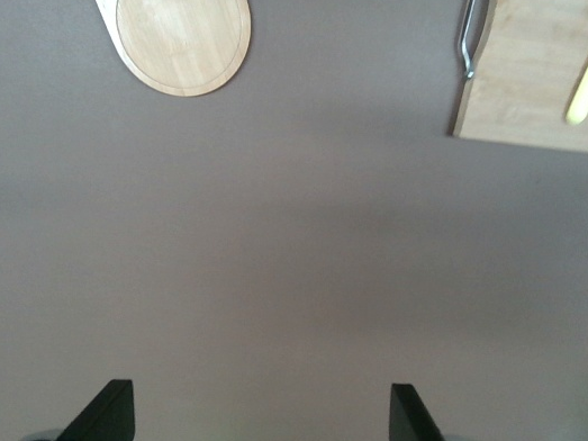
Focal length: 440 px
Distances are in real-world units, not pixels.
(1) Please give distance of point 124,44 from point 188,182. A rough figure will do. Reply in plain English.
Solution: About 15 cm.
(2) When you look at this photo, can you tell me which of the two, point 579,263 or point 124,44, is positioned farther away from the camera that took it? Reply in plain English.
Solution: Point 579,263 is farther.
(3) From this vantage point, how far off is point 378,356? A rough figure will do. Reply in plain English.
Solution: It's 60 cm away.
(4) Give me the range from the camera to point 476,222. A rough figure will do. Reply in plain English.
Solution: Looks like 55 cm.
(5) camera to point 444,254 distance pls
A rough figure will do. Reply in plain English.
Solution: It's 56 cm away.
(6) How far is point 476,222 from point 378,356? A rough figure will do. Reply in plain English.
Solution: approx 22 cm
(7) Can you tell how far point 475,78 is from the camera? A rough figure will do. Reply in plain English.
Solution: Around 47 cm.
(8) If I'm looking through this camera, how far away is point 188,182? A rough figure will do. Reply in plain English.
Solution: Point 188,182 sits about 49 cm away.
